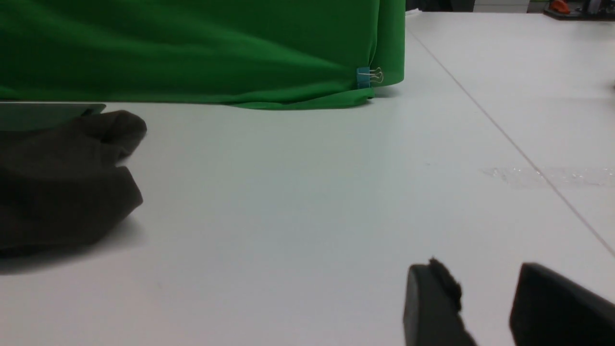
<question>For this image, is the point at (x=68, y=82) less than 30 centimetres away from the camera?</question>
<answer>No.</answer>
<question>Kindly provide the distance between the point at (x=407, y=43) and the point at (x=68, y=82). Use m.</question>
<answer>I get 0.678 metres.</answer>
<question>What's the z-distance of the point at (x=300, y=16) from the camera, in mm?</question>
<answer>Somewhere near 610 millimetres.</answer>
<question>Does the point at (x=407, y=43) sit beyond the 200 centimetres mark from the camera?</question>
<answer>No.</answer>
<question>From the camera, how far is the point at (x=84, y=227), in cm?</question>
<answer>The depth is 37.1 centimetres.</answer>
